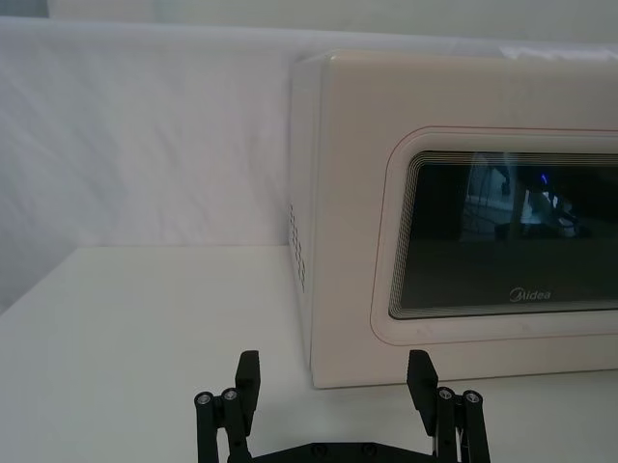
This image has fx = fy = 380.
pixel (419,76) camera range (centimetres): 23.1
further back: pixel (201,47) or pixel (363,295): pixel (201,47)
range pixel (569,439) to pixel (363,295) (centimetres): 20.5
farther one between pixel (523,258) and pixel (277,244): pixel (277,244)
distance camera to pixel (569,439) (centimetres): 30.6
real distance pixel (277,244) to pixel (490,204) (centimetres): 35.9
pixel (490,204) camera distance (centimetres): 27.4
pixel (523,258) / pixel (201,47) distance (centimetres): 42.2
